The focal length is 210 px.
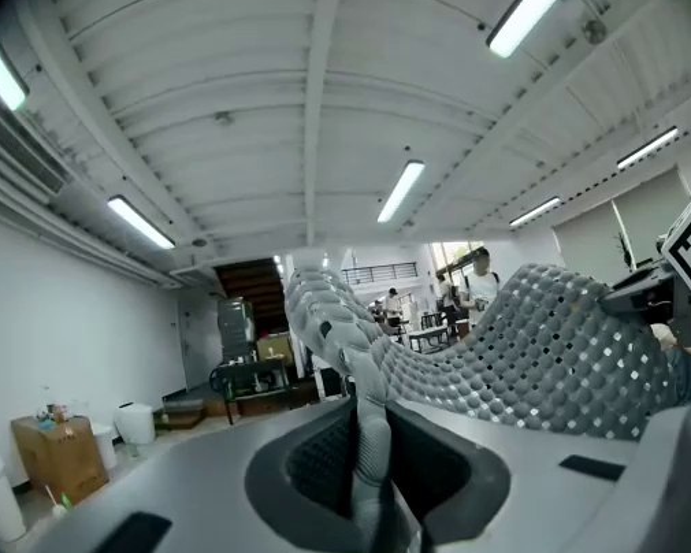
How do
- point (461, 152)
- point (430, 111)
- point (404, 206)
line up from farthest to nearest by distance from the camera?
point (404, 206)
point (461, 152)
point (430, 111)

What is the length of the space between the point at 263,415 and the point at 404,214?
4000 millimetres

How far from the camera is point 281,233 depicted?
11.002 ft

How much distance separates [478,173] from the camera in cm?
235.7

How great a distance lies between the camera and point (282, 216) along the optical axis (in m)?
2.961

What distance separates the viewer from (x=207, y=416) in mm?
2648

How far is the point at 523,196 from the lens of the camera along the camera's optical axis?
9.398 feet

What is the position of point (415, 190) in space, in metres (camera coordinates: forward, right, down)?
(2.760, 0.963, -1.234)

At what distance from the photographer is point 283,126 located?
1.564 meters

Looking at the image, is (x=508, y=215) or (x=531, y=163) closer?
(x=531, y=163)

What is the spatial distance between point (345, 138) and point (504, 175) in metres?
2.330

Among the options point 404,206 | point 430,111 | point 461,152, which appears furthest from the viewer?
point 404,206

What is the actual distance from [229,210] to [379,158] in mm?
1937

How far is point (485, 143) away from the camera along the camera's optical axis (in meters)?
1.764

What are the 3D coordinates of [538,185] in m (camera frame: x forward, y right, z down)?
(2.507, 3.141, -1.639)

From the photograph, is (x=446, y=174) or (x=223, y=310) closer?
(x=446, y=174)

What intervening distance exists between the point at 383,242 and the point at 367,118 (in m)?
2.410

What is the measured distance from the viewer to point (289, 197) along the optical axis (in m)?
2.558

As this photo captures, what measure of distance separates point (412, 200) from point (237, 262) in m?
3.017

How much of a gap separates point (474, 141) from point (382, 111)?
1121mm

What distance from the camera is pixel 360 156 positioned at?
2.050m

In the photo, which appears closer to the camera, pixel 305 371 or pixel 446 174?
pixel 446 174

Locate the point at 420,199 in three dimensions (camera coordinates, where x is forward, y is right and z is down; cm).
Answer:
(297.9, 112.5, -120.7)
